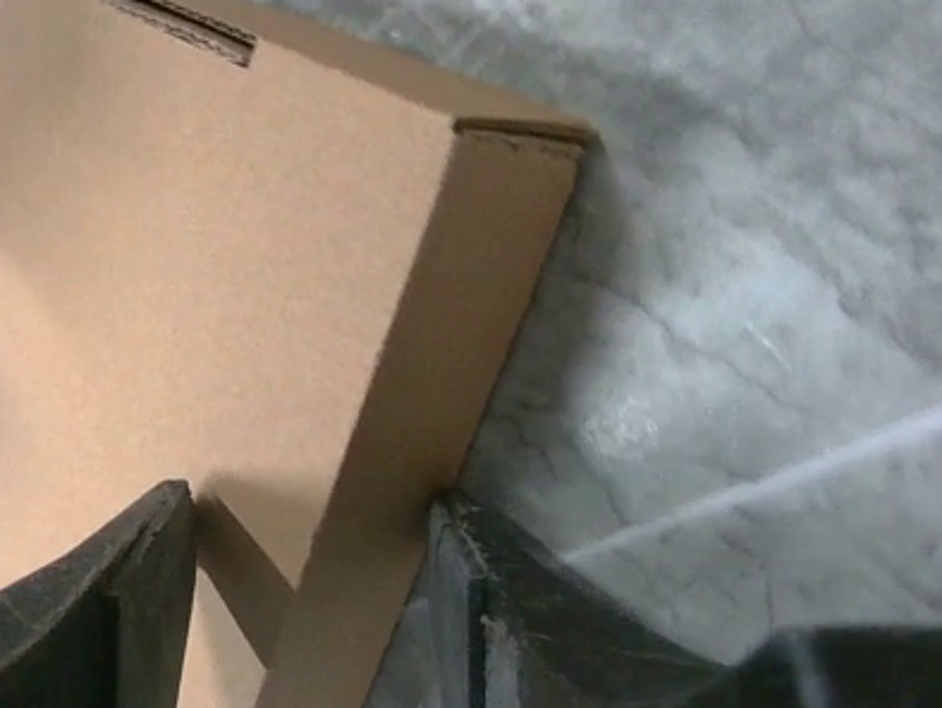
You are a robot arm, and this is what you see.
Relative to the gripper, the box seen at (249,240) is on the left.
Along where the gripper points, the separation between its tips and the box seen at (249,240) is 0.9 in.
